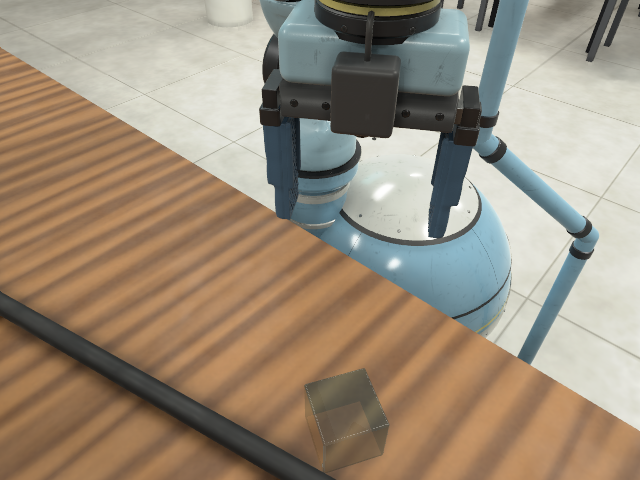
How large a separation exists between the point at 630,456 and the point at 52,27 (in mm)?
4396

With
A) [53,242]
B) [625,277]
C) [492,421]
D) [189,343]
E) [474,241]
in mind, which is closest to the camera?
[492,421]

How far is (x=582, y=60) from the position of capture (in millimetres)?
3349

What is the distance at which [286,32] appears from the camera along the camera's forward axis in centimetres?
24.3

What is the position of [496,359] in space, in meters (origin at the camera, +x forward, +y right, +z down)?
(0.537, 0.194, 0.131)

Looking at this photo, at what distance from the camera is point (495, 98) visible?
63.3 cm

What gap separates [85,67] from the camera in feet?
10.487

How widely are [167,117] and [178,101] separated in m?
0.191

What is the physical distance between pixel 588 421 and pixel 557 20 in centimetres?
427.8

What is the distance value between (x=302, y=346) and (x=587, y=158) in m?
2.408

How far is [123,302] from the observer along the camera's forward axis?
59.2 cm

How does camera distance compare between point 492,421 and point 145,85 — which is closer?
point 492,421

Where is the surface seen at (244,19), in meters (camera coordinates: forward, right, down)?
(3.764, -0.582, -1.699)

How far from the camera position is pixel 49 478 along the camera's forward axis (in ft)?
1.447

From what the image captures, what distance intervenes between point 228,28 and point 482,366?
3.754 meters

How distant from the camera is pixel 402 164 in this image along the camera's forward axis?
105.4 cm

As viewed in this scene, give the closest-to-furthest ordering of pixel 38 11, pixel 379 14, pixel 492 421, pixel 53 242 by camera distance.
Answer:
pixel 379 14, pixel 492 421, pixel 53 242, pixel 38 11

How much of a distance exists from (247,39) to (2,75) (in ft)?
9.070

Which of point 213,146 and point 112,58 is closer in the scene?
point 213,146

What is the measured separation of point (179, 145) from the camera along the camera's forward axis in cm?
251.5

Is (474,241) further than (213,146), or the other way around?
(213,146)

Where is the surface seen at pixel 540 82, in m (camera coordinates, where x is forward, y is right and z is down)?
(3.092, 1.395, -0.997)

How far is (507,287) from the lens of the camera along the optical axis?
3.481 feet
